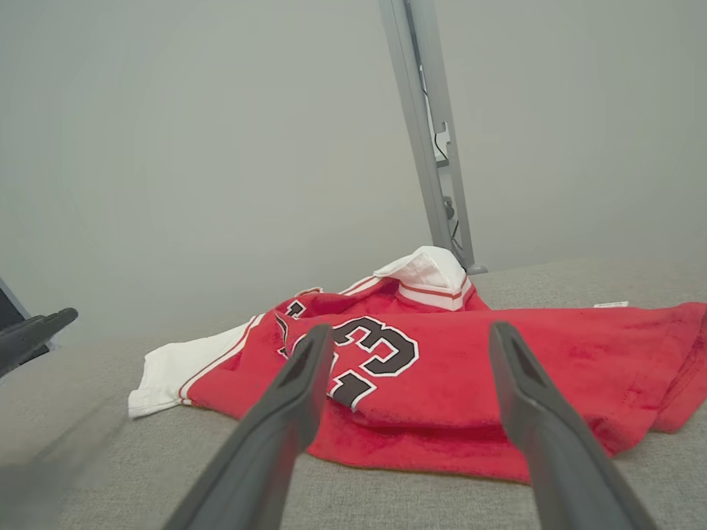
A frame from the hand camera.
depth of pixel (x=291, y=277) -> 0.793 meters
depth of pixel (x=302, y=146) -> 0.687 meters
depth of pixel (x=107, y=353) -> 0.526 meters
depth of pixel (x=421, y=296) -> 0.347 meters
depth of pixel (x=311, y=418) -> 0.084 meters
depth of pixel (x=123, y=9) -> 0.655 meters
